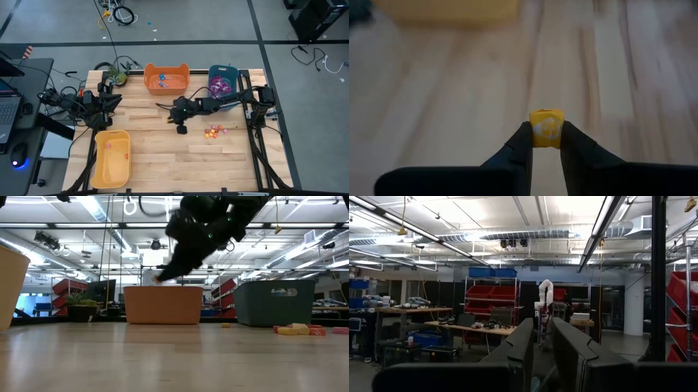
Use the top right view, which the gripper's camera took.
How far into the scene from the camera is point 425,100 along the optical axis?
239 mm

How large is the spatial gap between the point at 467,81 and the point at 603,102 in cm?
18.8

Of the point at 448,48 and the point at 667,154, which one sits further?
the point at 448,48

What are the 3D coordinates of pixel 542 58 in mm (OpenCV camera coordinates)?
(27, -60, 269)

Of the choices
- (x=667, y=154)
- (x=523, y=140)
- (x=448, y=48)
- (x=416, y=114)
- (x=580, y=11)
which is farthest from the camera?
(x=580, y=11)

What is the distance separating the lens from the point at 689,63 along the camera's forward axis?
0.257 m

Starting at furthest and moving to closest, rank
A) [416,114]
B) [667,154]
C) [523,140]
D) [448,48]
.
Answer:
[448,48] → [416,114] → [667,154] → [523,140]

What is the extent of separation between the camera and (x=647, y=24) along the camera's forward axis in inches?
11.91

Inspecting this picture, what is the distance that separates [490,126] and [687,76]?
279 mm

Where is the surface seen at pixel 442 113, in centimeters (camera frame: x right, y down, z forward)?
(-10.6, 2.0, 22.7)

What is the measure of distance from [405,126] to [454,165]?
3.41 inches

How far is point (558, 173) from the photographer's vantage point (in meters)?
0.188

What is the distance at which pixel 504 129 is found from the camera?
0.704 ft

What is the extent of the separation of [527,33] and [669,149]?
0.251m

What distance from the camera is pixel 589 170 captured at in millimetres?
60

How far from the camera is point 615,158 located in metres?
0.061

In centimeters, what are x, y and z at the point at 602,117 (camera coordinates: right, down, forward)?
(9.6, 2.3, 21.9)

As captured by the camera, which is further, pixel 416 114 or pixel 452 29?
pixel 452 29

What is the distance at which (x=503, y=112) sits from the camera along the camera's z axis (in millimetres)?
225

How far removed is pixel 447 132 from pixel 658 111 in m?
0.264

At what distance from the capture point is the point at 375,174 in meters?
0.192

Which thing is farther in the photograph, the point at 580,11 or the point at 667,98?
the point at 580,11

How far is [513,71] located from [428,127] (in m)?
0.134
